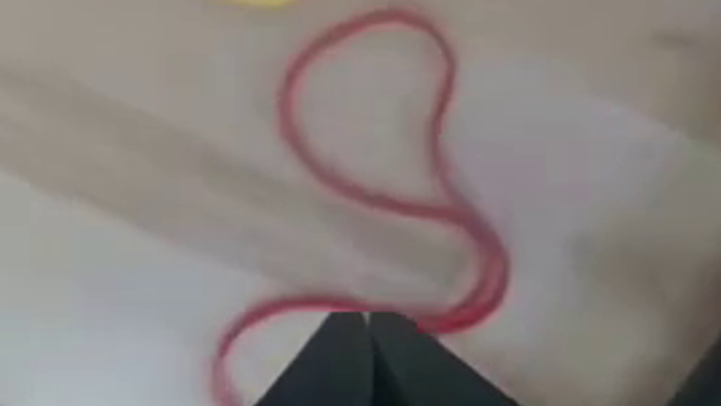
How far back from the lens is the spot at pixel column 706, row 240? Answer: It's roughly 208 millimetres from the lens.
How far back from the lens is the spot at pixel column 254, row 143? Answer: It's roughly 194 millimetres from the lens.
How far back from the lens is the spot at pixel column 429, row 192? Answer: It's roughly 200 millimetres from the lens.
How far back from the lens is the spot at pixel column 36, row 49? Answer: It's roughly 182 millimetres from the lens.
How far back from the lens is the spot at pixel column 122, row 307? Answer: It's roughly 211 millimetres from the lens.
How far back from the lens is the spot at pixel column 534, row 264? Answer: It's roughly 209 millimetres from the lens.
